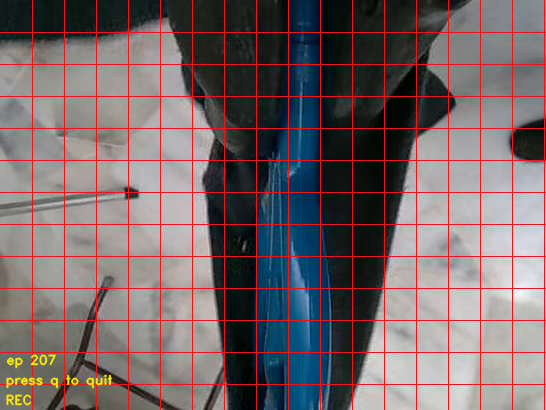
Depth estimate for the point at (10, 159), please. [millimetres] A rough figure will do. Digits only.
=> 1156
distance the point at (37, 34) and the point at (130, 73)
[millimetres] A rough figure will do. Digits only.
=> 876
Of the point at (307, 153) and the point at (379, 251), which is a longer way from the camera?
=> point at (379, 251)
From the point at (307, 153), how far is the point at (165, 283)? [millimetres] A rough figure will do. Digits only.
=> 1131
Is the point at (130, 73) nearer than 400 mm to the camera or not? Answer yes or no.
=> No.
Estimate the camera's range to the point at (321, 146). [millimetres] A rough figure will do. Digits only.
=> 79
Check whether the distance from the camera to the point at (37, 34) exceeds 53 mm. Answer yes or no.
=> Yes.
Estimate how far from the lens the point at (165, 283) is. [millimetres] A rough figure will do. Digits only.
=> 1150
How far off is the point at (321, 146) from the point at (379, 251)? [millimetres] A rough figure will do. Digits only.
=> 36
